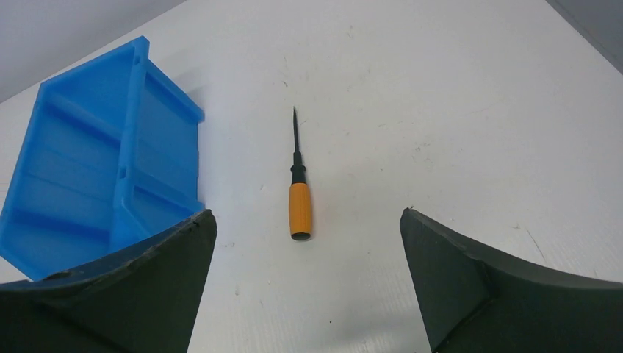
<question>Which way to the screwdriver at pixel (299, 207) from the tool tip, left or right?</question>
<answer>left</answer>
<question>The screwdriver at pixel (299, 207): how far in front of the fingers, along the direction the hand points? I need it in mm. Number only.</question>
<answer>93</answer>
